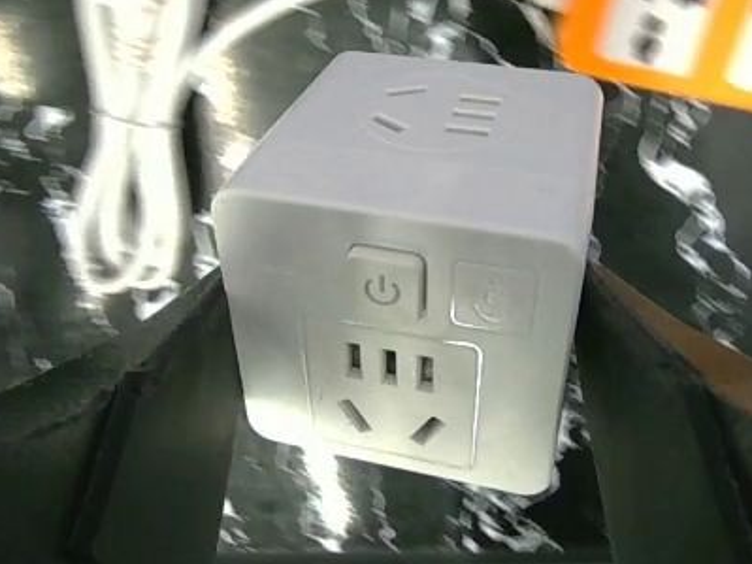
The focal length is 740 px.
the small port seen at (423,361) camera depth (m): 0.121
the white plug seen at (402,229) - width (m): 0.056
depth at the white plug seen at (402,229) (m): 0.107
Euclidean the small port seen at (423,361)–the white plug seen at (402,229) (m): 0.027
